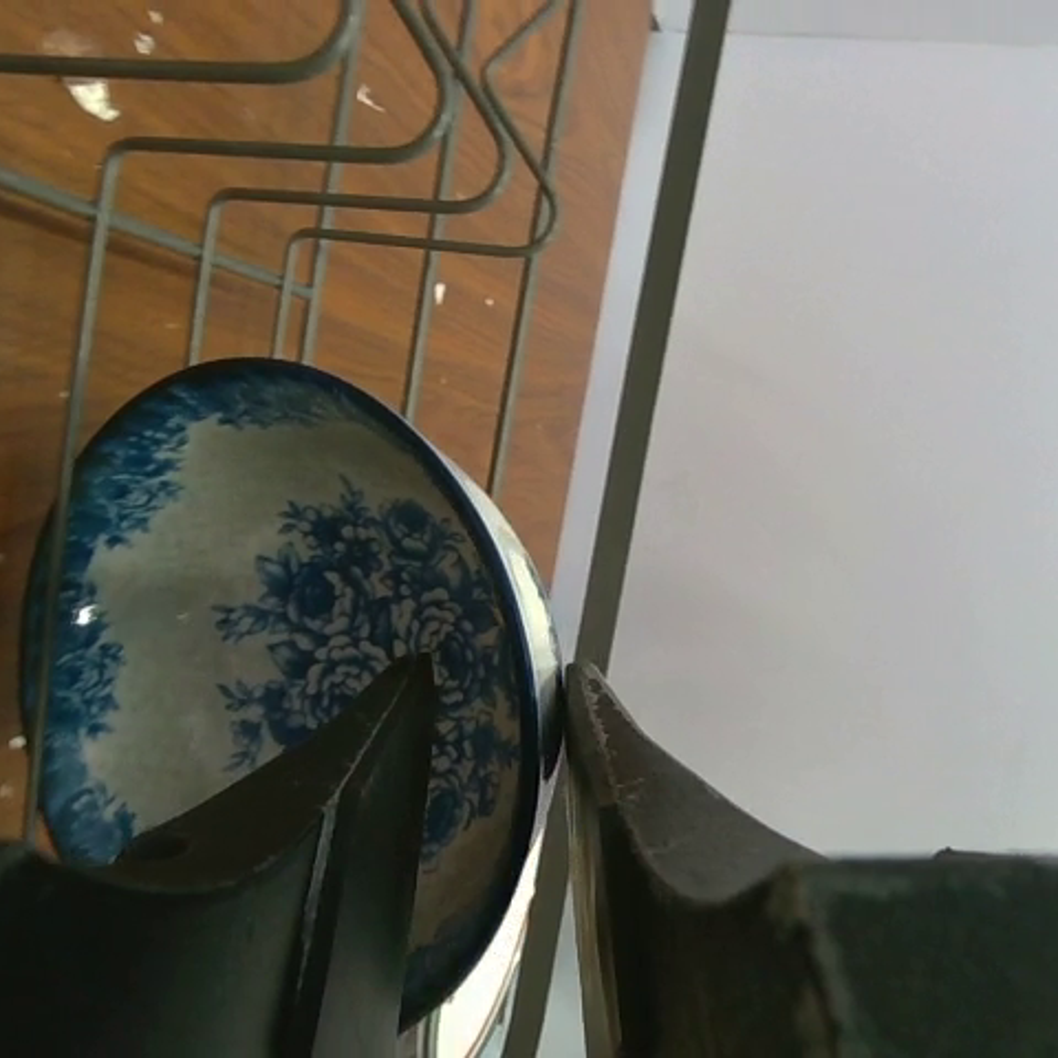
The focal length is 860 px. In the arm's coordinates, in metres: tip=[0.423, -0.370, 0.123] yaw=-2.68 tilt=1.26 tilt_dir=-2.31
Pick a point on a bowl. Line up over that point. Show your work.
Bowl: at (272, 538)
Where the gripper would land: (463, 670)
Offset right in the picture ≈ 0.012 m, after correcting for the viewing angle (in raw pixels, the point is left of the landing spot)
Offset up in the picture ≈ 0.012 m
Picture right, in the arm's axes = (cos(yaw), sin(yaw)) = (cos(-2.68), sin(-2.68)) = (-0.895, -0.445)
Picture up, in the arm's axes = (-sin(yaw), cos(yaw)) = (0.445, -0.895)
Move = offset right · picture right + offset up · picture up = 0.012 · (-0.895, -0.445) + 0.012 · (0.445, -0.895) = (-0.005, -0.016) m
Goal = tip + move = (0.423, -0.370) + (-0.005, -0.016) = (0.418, -0.386) m
Distance to move = √((-0.005)² + (-0.016)²) = 0.017 m
Lined up already (within 0.02 m)? 0.017 < 0.02, so yes
